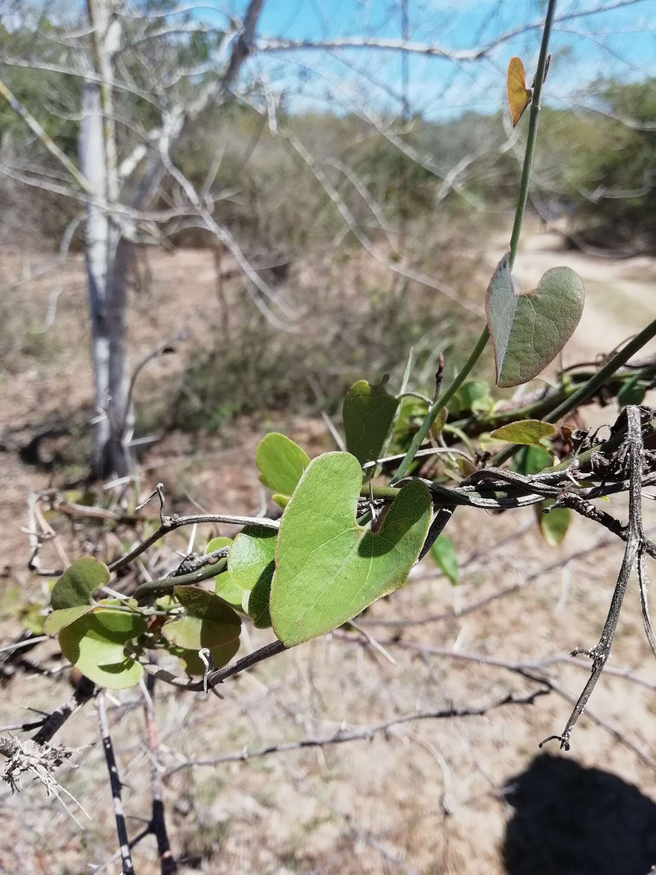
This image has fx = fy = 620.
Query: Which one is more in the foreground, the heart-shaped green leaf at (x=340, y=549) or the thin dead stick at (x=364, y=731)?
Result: the heart-shaped green leaf
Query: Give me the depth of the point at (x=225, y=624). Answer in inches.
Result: 7.8 in
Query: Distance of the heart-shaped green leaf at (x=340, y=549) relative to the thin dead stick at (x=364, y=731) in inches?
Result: 9.3 in
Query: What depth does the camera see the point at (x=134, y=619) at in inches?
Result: 8.1 in
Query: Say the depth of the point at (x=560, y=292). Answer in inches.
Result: 6.1 in
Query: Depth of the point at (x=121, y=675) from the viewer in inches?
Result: 7.9 in
